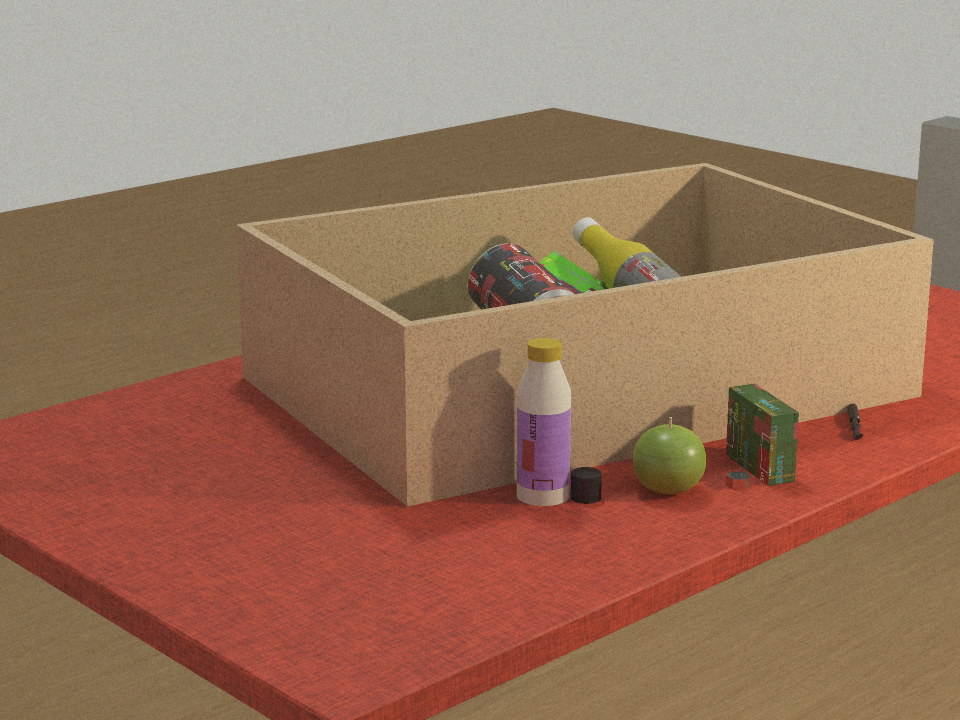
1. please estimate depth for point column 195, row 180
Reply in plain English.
Roughly 6.95 m from the viewpoint.
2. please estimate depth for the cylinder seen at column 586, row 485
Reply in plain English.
Roughly 1.66 m from the viewpoint.
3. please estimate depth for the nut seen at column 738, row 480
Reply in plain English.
Roughly 1.69 m from the viewpoint.
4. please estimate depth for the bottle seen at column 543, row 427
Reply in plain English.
Roughly 1.64 m from the viewpoint.
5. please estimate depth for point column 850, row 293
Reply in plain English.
Roughly 1.84 m from the viewpoint.
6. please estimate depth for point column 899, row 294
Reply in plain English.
Roughly 1.87 m from the viewpoint.
